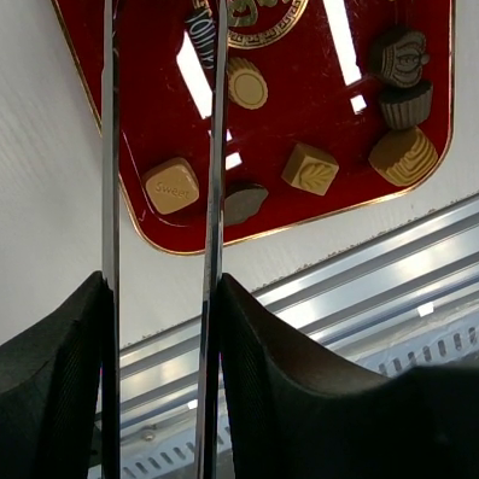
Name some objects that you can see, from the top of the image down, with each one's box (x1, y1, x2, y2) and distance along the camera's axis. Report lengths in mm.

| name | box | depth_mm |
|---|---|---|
| dark brown mooncake | [369, 25, 430, 88] | 218 |
| dark brown mooncake | [379, 80, 433, 130] | 229 |
| dark brown mooncake | [223, 183, 268, 226] | 250 |

